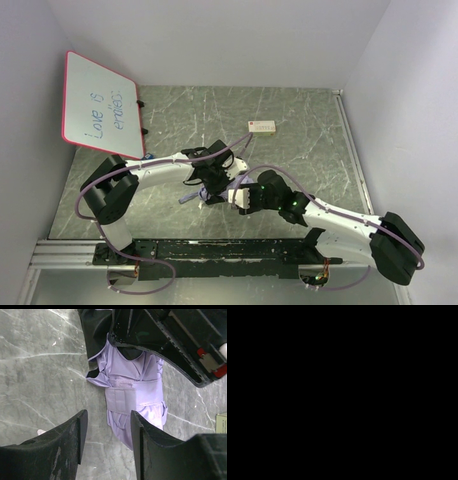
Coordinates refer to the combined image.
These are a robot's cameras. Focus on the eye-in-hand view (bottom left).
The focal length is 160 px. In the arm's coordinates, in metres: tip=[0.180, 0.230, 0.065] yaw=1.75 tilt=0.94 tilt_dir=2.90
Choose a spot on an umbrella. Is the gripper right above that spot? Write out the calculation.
Umbrella: pixel (134, 399)
Where the gripper would land: (89, 407)
Offset right in the image ≈ 0.032 m
Offset up in the image ≈ 0.013 m
Image right, in the arm's axes = (cos(yaw), sin(yaw)) = (cos(1.75), sin(1.75)) = (-0.178, 0.984)
Image up, in the arm's axes = (-sin(yaw), cos(yaw)) = (-0.984, -0.178)
Move = offset right × image right + offset up × image up = 0.032 × (-0.178, 0.984) + 0.013 × (-0.984, -0.178) = (-0.018, 0.029) m
Goal = tip + move = (0.180, 0.230) + (-0.018, 0.029) = (0.162, 0.259) m
Length of the move = √((-0.018)² + 0.029²) = 0.034 m
Lined up (within 0.02 m)? 0.034 ≥ 0.02, so no
